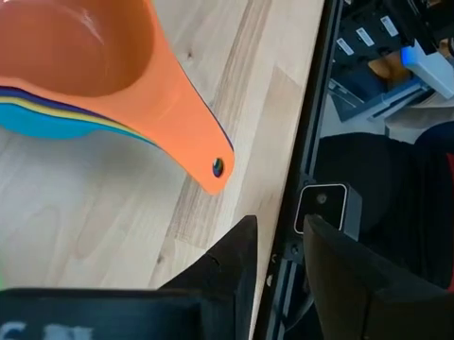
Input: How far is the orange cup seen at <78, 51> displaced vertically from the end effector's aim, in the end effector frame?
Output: You need 6.1 centimeters up.
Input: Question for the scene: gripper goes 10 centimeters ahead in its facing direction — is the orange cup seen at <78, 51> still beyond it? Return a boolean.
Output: false
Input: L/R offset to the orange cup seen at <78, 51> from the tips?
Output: 9.9 centimeters to the left.
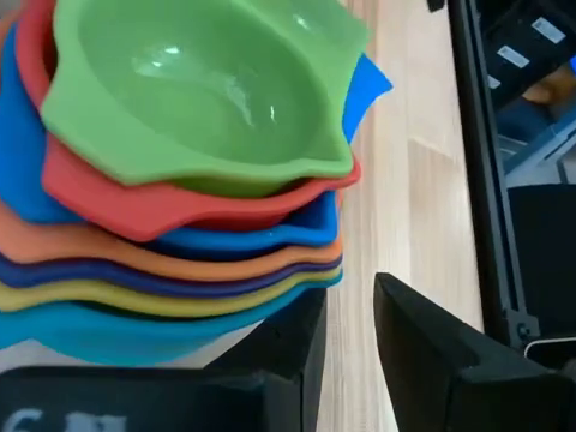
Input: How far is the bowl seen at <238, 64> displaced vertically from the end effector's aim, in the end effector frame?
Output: You need 5.9 centimeters up.
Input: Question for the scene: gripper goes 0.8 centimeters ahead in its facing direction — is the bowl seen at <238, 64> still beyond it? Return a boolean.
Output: true
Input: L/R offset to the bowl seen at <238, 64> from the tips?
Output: 3.0 centimeters to the left.
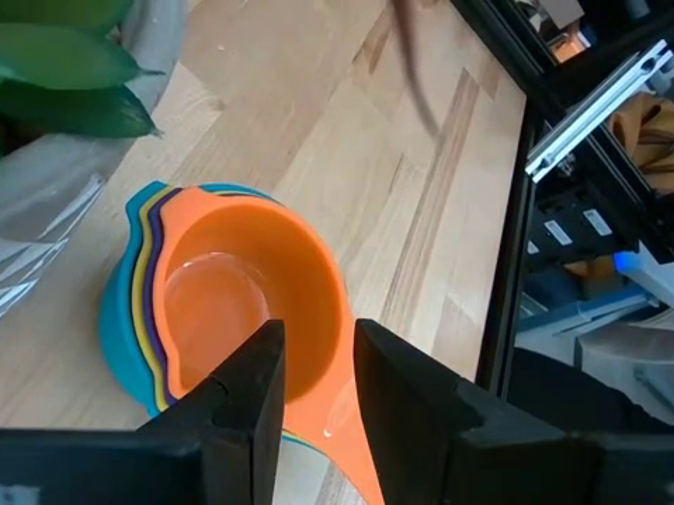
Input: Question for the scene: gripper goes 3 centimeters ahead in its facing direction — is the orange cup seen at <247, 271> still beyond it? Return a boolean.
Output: true
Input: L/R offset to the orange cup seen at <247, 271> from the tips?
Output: 2.2 centimeters to the left.
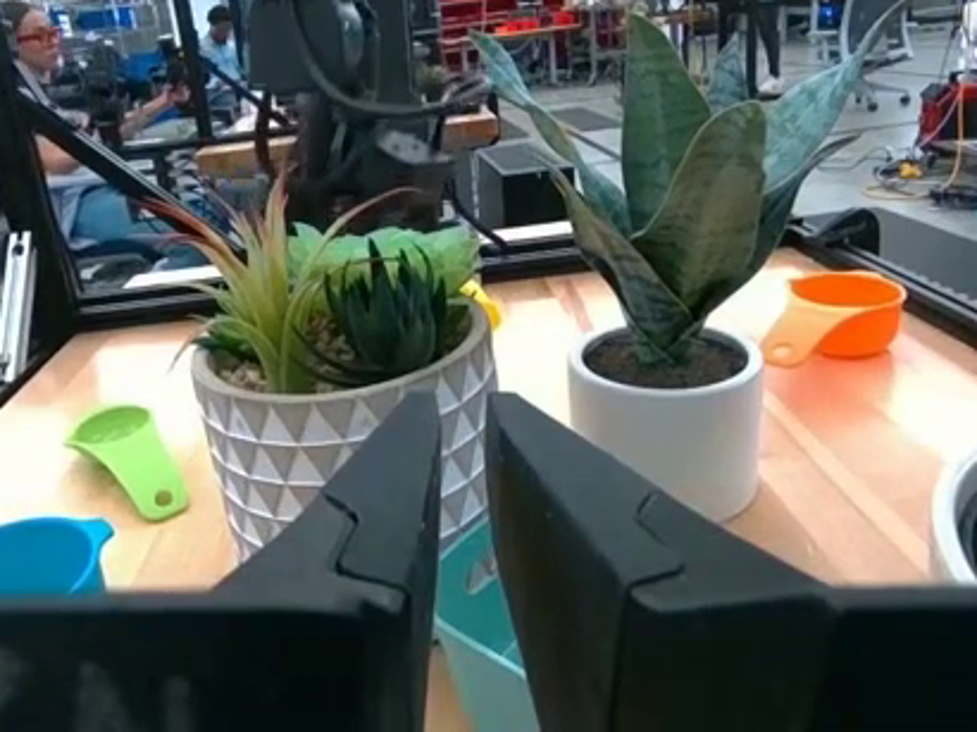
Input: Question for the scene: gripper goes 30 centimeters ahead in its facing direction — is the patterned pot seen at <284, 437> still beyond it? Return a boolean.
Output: false
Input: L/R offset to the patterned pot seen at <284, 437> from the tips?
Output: 5.4 centimeters to the left.
